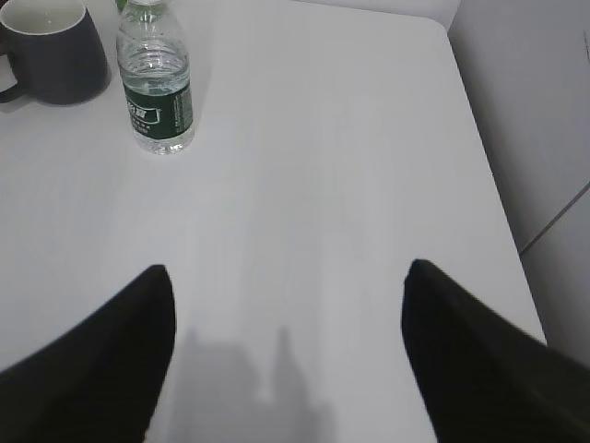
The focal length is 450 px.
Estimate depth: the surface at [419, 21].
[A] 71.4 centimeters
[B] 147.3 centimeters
A

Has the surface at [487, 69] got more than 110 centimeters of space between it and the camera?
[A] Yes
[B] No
B

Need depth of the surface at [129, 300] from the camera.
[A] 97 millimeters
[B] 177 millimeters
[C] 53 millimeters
A

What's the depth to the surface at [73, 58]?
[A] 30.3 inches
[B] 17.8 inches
B

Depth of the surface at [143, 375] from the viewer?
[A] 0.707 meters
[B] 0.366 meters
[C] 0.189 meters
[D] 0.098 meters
D

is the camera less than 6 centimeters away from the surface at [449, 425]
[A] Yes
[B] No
B

